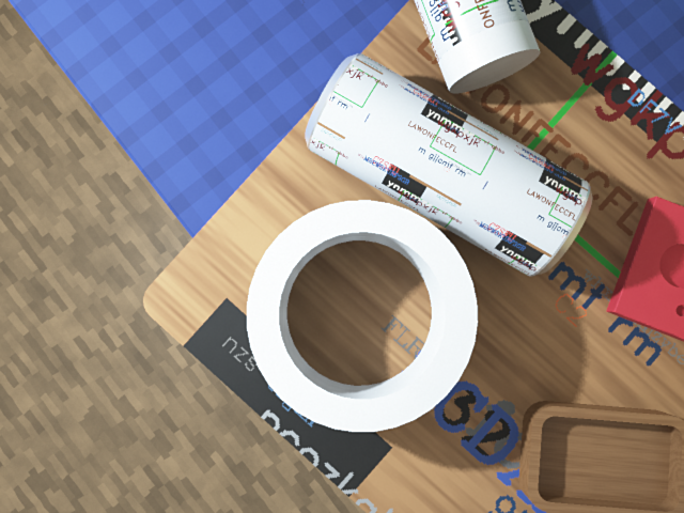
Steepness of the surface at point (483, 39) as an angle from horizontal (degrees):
15
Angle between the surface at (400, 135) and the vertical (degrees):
80
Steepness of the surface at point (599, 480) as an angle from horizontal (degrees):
0
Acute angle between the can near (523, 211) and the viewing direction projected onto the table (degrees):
60
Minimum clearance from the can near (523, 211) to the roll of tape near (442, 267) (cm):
0.5
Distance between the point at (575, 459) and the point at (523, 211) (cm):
13.5
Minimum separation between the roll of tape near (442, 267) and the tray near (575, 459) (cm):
4.8
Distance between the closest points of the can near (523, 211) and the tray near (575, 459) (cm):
6.5
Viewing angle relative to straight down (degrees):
3
